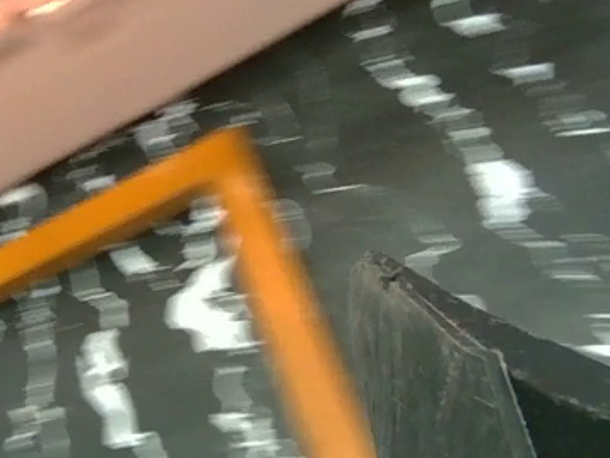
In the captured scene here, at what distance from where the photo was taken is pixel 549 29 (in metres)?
0.320

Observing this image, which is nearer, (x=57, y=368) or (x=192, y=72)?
(x=57, y=368)

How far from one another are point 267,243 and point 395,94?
8.6cm

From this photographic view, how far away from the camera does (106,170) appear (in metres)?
0.359

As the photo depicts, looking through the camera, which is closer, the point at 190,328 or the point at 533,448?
the point at 533,448

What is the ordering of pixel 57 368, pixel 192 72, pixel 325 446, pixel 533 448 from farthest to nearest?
1. pixel 192 72
2. pixel 57 368
3. pixel 325 446
4. pixel 533 448

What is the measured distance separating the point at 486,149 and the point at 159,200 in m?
0.139

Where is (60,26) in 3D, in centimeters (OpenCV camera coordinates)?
(-10.0, -8.3, 28.9)

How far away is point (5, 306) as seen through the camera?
343 millimetres

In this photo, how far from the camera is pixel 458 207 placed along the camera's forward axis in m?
0.300

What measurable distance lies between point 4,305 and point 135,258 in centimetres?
7.3

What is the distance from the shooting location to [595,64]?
308 mm

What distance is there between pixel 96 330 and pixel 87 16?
5.38 inches

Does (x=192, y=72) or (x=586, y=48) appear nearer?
(x=586, y=48)

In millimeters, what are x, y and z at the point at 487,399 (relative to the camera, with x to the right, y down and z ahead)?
(20, 19, 91)

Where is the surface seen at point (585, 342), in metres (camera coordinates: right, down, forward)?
(0.091, 0.037, 0.268)

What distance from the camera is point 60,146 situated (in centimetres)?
35.5

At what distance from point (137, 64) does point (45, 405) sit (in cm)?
15.8

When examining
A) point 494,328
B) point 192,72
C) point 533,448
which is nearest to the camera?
point 533,448

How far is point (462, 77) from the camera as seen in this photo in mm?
323

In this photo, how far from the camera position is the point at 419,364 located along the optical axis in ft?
0.371

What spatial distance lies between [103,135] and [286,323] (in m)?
0.146

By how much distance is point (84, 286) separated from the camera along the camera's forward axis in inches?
13.16
